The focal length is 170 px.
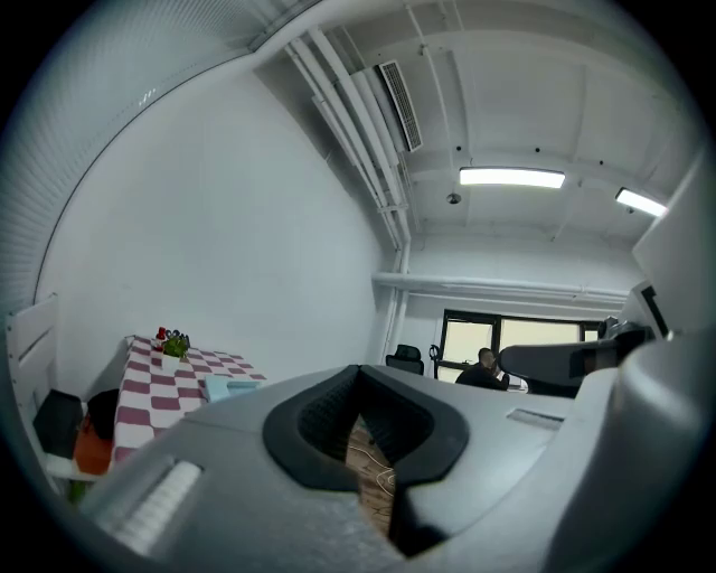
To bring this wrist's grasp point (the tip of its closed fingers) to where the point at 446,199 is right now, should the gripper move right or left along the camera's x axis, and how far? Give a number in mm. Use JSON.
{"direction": "right", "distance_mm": 1102}

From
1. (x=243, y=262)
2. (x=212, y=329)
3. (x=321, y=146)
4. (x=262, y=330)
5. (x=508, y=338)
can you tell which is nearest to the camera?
(x=212, y=329)

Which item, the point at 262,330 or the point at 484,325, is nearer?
the point at 262,330

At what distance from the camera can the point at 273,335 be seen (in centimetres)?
114.4

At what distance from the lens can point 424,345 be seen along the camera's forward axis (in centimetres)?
229.6

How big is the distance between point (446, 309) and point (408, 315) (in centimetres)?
59.4

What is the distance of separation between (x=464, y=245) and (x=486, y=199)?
0.759m

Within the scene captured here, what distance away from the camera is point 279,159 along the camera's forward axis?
101.7cm

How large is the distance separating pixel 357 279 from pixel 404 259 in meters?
0.807

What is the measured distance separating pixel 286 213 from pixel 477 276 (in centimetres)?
248.7

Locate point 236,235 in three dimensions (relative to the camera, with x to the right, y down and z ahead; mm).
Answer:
(-720, -315, 866)

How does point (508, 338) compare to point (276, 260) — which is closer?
point (276, 260)

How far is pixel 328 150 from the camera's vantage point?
1.441 m

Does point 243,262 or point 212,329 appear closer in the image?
point 212,329

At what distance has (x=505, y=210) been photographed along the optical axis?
6.234 ft

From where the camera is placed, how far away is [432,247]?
8.408 feet

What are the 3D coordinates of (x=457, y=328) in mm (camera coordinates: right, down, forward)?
(1579, 639, 2406)

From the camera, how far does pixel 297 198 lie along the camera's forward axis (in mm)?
1218

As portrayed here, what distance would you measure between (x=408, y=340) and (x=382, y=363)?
0.518m

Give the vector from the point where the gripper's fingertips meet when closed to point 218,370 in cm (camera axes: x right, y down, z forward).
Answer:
(-62.2, 31.6, 47.4)

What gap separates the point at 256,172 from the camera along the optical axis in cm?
89.9

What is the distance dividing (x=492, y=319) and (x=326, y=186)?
113.80 inches

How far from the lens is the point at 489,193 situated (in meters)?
1.779

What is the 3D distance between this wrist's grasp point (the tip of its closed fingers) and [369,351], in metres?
2.688

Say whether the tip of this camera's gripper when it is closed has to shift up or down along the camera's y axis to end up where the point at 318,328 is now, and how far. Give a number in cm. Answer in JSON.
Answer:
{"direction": "down", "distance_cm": 33.2}

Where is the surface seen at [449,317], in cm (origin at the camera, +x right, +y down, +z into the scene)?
(144.0, 45.7, 243.0)

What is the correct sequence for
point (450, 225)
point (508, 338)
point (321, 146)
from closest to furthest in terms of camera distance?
point (321, 146) < point (508, 338) < point (450, 225)
